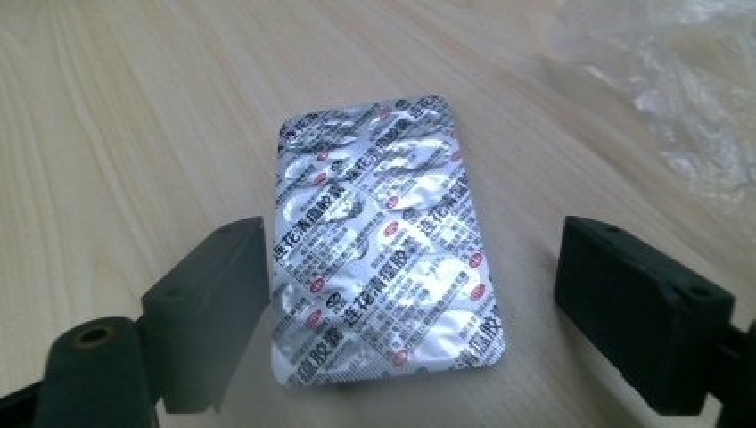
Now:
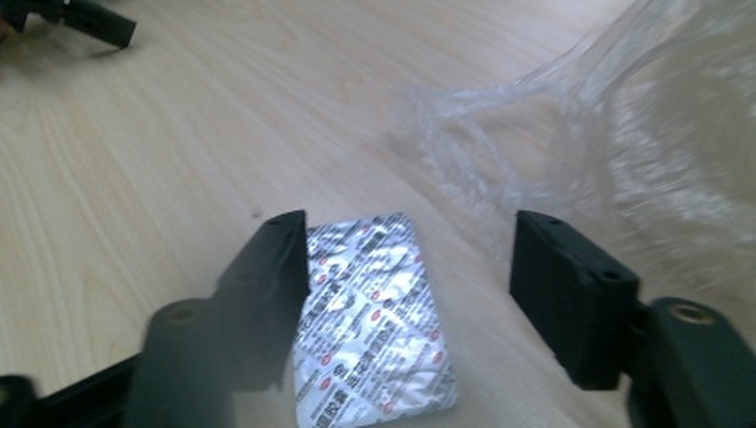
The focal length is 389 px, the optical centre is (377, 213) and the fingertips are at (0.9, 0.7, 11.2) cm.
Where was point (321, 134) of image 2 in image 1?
[433, 55]
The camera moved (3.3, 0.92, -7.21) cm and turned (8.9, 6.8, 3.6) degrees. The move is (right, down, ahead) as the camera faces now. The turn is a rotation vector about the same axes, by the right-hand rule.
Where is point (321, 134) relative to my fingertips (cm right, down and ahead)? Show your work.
Match in image 1: (433, 55)
Lens distortion: small
Corrected for the turn = (433, 55) rotated by (-8.9, -6.8, -3.6) degrees = (377, 121)
Disparity in x = 377 − 321 = 56 px
Pixels from centre = 377 − 377 = 0 px
Depth = (focal length × move right − pixels from centre × move ahead) ÷ disparity = (389 × 3.3 − 0 × (-7.21)) ÷ 56 = (1283.7 − 0) ÷ 56 = 1283.7 ÷ 56 = 22.9 cm
Right of the camera = (x − centre x) × depth ÷ focal length = (321 − 377) × 22.9 ÷ 389 = -3.3 cm
Down from the camera = (y − centre y) × depth ÷ focal length = (134 − 213) × 22.9 ÷ 389 = -4.7 cm
From the fingertips = (right, down, depth) − fingertips = (-3.3, -4.7, 22.9) − (0.9, 0.7, 11.2) = (-4.2, -5.4, 11.7) cm
Would closing now pinch that exact spot? no
